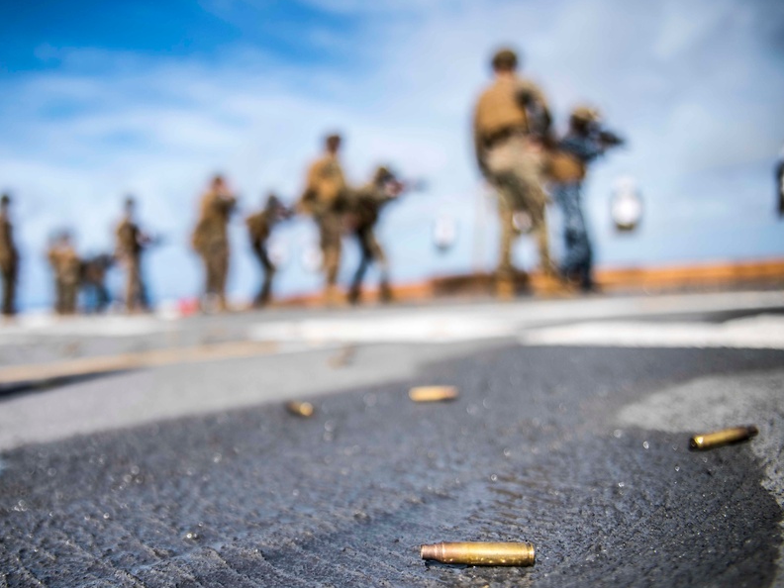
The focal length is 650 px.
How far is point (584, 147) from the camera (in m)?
5.756
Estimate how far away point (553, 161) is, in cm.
571.9
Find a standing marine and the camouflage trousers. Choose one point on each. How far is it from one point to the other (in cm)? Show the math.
Standing marine: pixel (515, 159), depth: about 473.5 cm
Camouflage trousers: pixel (519, 197), depth: about 477.2 cm
Offset in the image plane: about 27.0 cm
Depth offset = 477.2 - 473.5 = 3.7 cm
Straight-line distance = sqrt(offset in the image plane^2 + depth offset^2) = sqrt(27.0^2 + 3.7^2) = 27.3 cm
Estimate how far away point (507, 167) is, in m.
4.765
